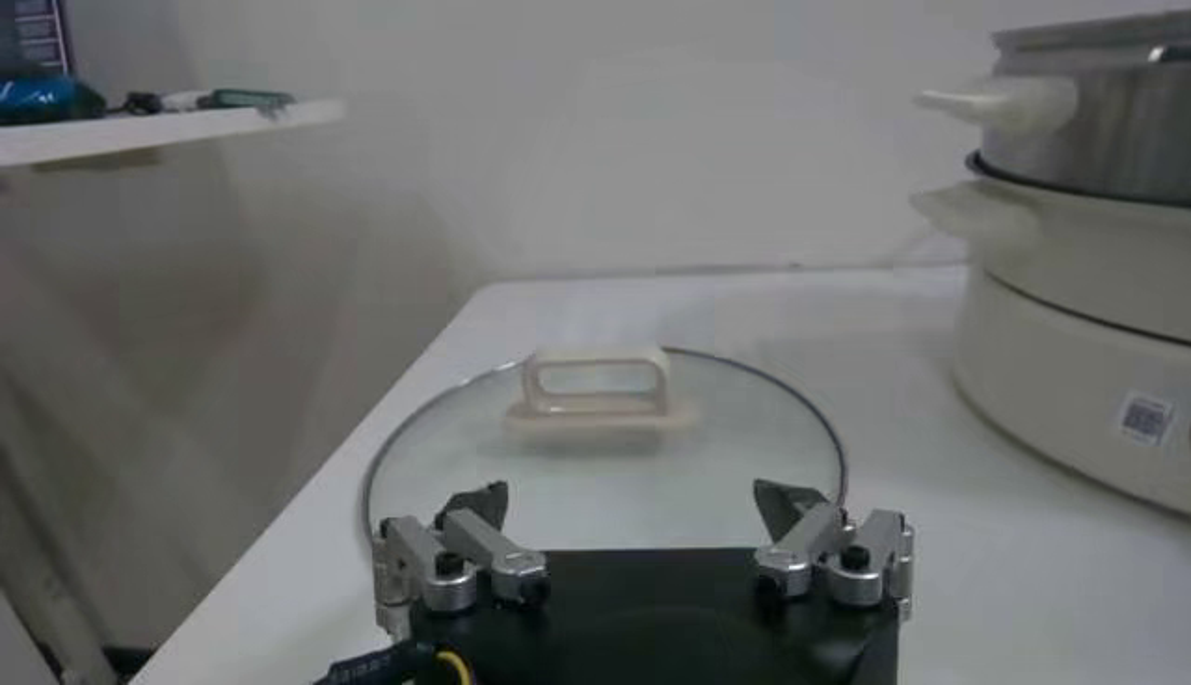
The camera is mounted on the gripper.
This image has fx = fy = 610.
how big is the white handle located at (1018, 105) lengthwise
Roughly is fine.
~7 cm
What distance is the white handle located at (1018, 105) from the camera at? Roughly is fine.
~29 cm
